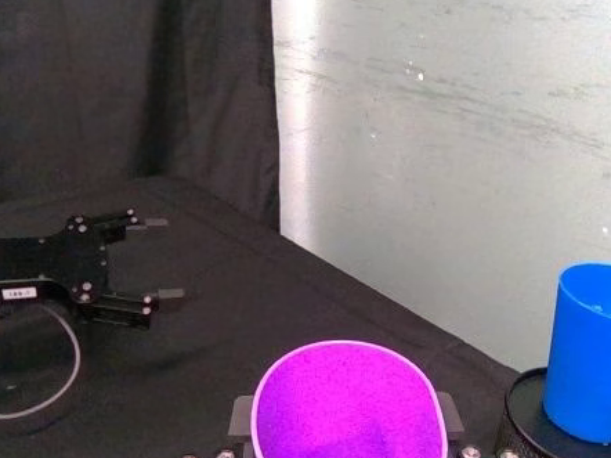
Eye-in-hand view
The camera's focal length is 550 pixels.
closest between the purple cup at (x=346, y=429) and pixel (x=148, y=435):
the purple cup at (x=346, y=429)
3D dist pixel (x=555, y=98) to the purple cup at (x=346, y=429):
64.2 cm
nearest pick (pixel (x=315, y=170), pixel (x=253, y=342)):
pixel (x=253, y=342)
depth order pixel (x=555, y=98) vs pixel (x=454, y=372) - farther:
pixel (x=555, y=98)
distance from camera to pixel (x=299, y=133):
108.7 cm
lens-to-pixel (x=263, y=285) distance:
60.4 cm
